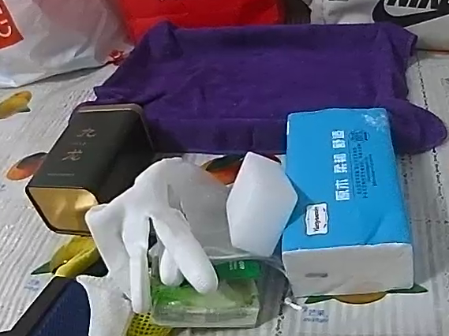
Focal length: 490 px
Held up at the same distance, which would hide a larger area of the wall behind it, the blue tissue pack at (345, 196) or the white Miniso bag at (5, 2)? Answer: the white Miniso bag
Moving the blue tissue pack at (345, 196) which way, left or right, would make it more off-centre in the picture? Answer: right
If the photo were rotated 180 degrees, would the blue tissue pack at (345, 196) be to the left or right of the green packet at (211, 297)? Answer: left
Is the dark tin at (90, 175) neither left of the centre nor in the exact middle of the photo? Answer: no
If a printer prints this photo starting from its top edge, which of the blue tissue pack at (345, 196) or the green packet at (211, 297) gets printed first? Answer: the blue tissue pack
